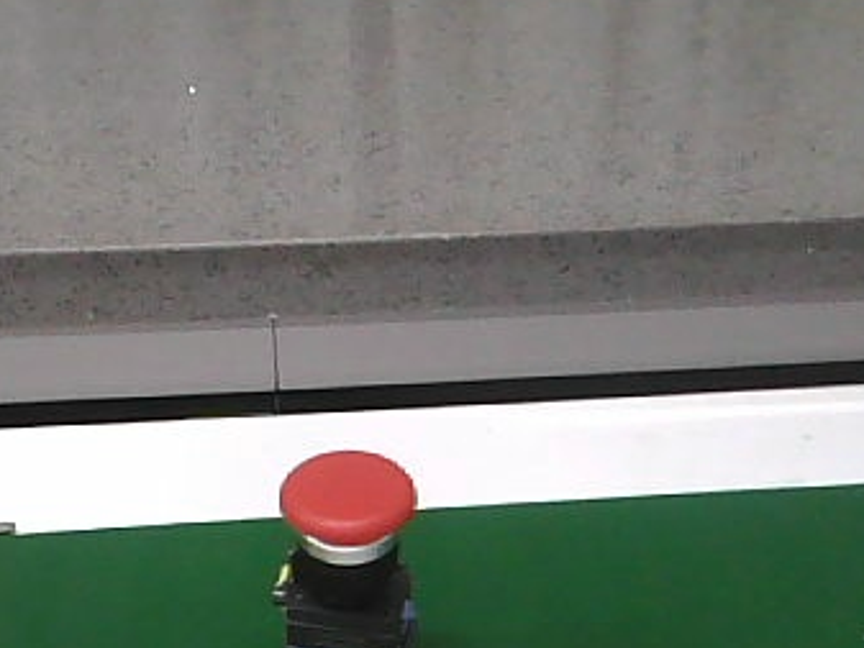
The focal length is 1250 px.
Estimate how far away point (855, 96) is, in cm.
68.7
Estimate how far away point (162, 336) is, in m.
0.60
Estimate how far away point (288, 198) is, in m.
0.60
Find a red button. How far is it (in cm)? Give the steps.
Position in the image: (352, 500)
Edge pixels: (280, 499), (414, 499)
Span in the image = 414 - 280 = 134 px
True span ≈ 3.6 cm
Depth = focal length × true span / span in the image = 1250 × 3.6 / 134 = 33.6 cm
